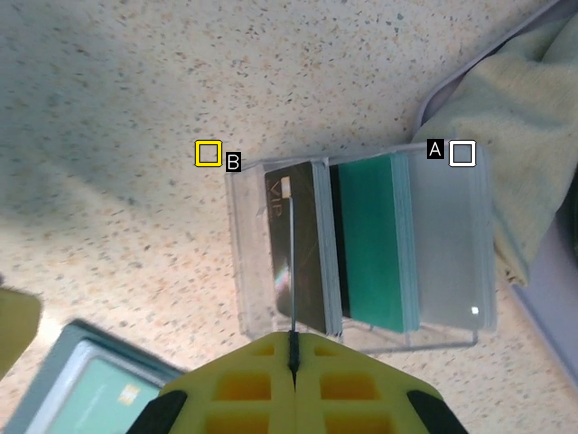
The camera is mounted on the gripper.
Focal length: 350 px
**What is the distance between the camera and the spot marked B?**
216 mm

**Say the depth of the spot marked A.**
163 mm

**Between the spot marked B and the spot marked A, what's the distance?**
141 mm

